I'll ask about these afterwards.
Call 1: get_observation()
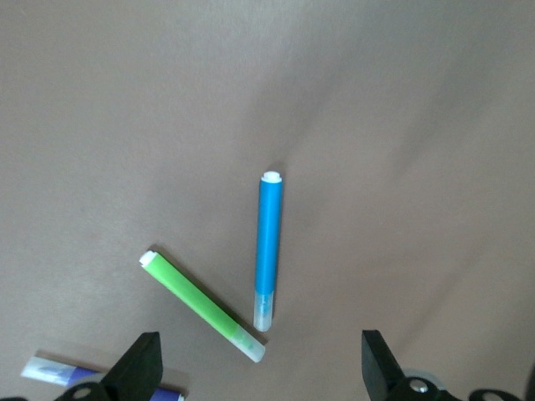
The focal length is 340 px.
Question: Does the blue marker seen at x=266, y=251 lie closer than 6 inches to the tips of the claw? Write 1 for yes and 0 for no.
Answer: 1

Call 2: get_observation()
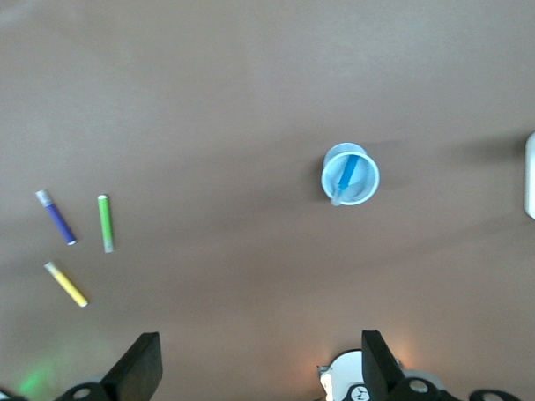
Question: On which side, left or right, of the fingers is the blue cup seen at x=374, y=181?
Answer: Right.

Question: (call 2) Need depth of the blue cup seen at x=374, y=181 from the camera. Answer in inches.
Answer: Around 22.0 inches.

